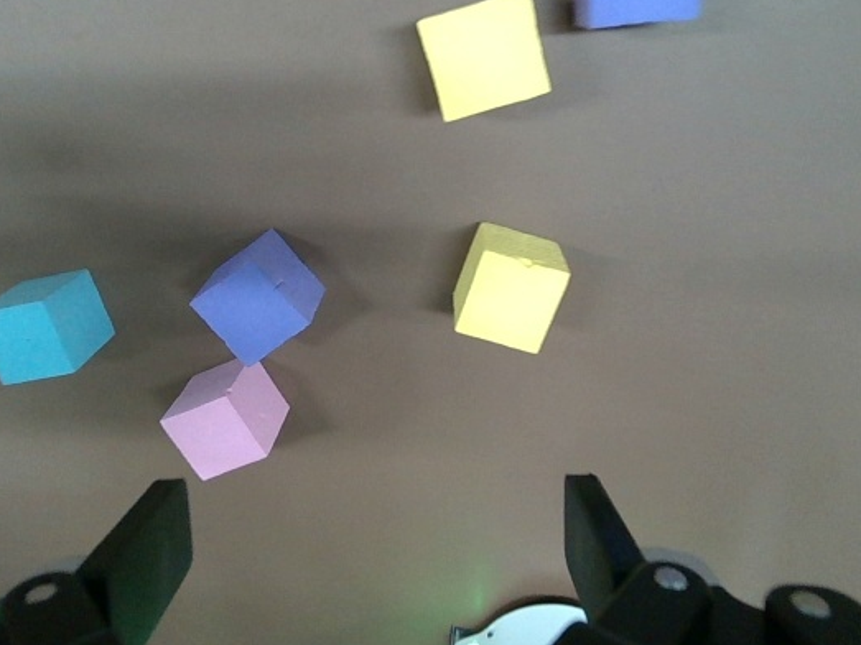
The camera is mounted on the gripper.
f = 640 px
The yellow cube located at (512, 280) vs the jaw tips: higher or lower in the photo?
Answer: Higher.
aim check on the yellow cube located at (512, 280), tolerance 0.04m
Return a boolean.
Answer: False
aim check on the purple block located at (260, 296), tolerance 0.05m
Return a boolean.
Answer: False
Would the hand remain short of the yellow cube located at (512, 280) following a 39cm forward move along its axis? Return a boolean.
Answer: False
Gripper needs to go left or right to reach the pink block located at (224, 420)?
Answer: Left.
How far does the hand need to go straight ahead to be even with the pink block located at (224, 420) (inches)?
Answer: 11.4in.
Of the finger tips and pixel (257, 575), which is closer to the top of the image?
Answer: The finger tips.
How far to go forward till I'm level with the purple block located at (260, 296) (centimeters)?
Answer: 25.9cm.
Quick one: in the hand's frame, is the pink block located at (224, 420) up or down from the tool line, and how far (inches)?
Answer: 3.7in down.
